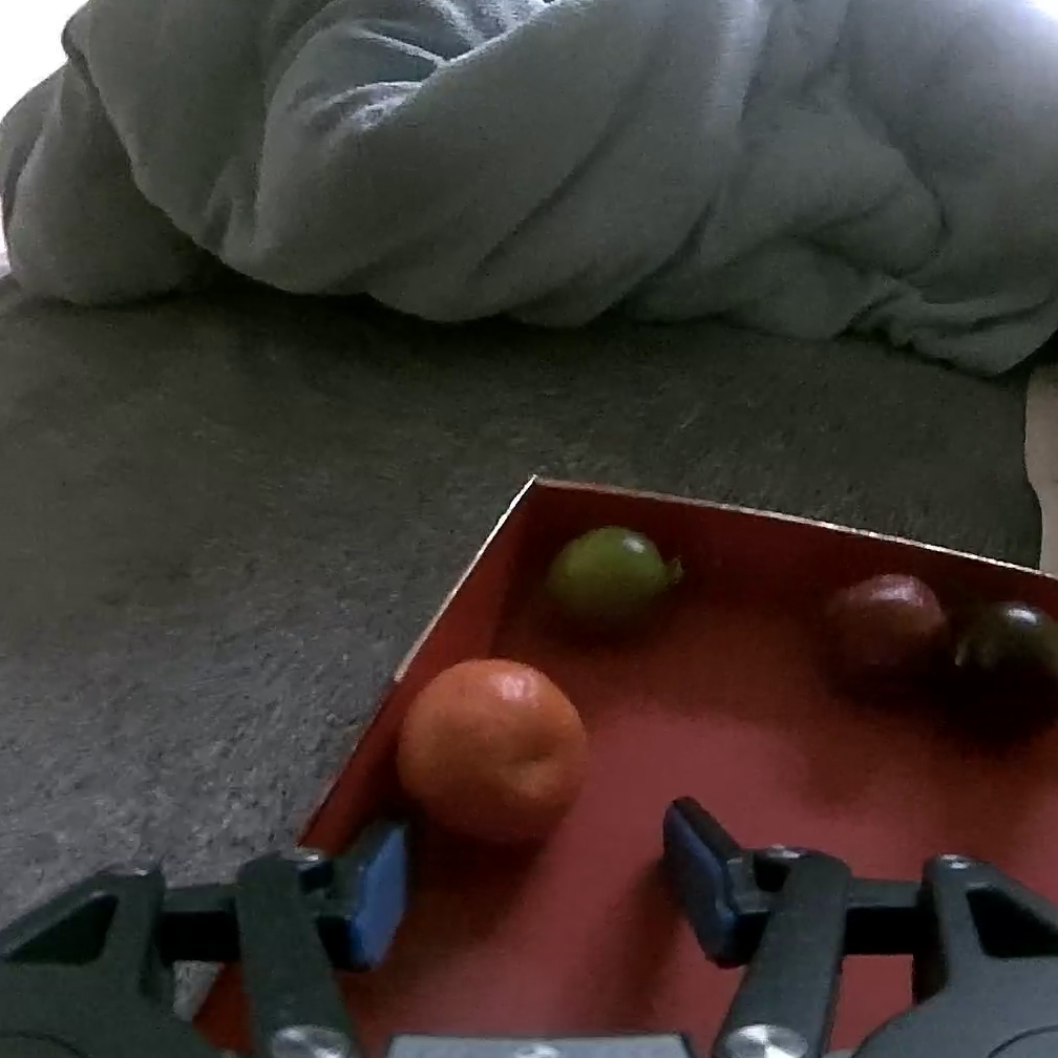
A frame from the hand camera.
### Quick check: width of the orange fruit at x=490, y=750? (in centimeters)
~3.7cm

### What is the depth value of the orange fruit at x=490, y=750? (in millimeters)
~145mm

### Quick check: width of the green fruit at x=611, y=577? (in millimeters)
~30mm

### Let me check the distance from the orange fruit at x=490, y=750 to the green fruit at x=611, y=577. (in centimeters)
~7.3cm

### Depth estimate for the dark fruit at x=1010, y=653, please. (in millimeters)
~169mm

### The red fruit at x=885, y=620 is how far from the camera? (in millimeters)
~184mm

